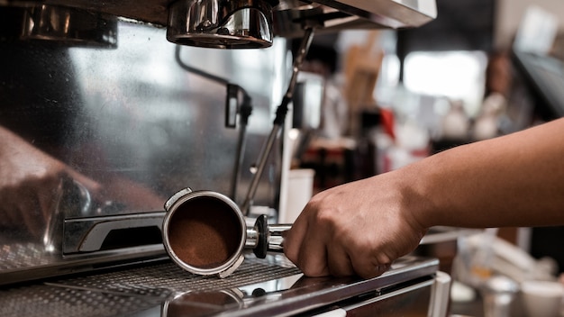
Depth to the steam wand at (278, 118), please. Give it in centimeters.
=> Approximately 98.3 centimeters.
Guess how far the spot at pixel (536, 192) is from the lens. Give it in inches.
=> Approximately 29.2 inches.
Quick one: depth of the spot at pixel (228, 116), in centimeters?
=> Approximately 98.8 centimeters.
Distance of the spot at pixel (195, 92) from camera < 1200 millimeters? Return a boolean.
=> True
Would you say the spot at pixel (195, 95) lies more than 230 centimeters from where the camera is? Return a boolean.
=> False
